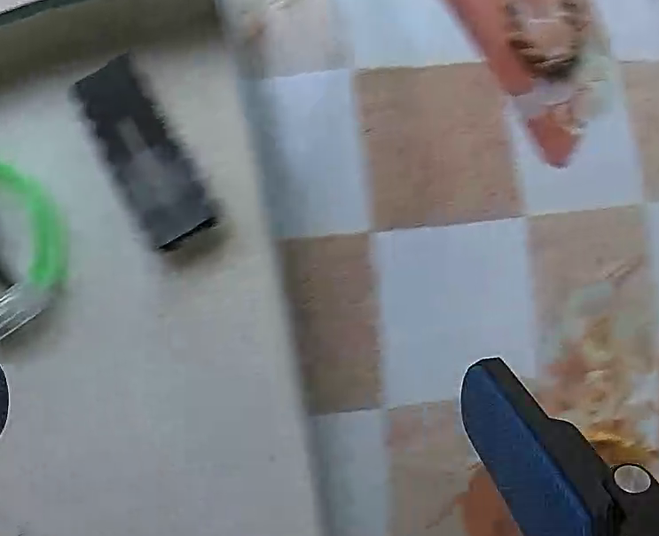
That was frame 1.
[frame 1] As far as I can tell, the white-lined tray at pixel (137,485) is 19 centimeters from the camera.
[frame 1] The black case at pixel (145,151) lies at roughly 19 centimeters from the camera.
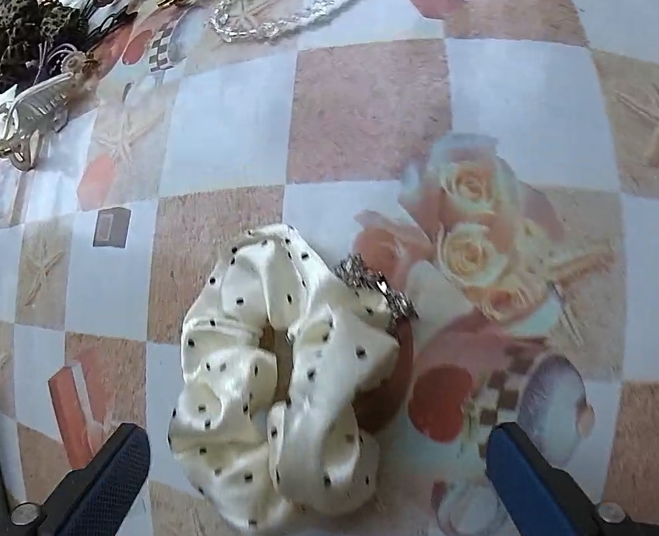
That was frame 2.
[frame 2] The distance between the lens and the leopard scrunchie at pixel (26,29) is 21 centimeters.
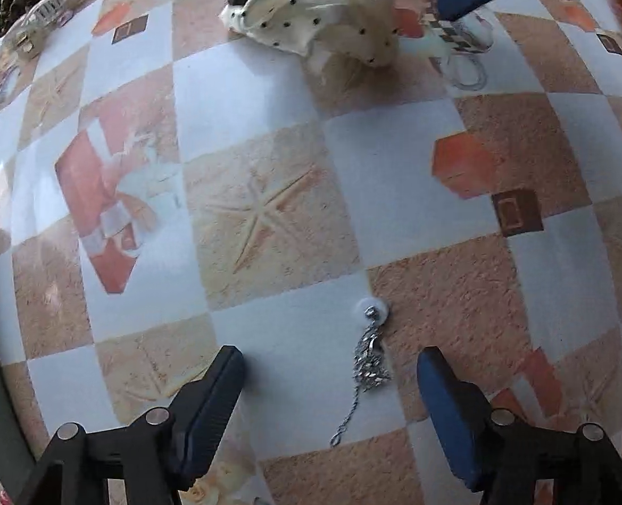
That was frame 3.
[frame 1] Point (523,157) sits 21 centimeters from the camera.
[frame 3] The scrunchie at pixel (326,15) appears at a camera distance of 9 centimeters.
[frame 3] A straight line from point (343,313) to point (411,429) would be 6 centimeters long.
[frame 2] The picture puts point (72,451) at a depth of 18 centimeters.
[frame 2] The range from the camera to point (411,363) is 13 centimeters.
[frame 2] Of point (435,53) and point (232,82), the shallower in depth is point (435,53).
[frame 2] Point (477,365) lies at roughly 13 centimeters from the camera.
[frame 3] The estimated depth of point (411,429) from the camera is 11 centimeters.
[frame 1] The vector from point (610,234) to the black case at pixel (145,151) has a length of 19 centimeters.
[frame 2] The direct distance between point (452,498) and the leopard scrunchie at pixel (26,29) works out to 40 centimeters.
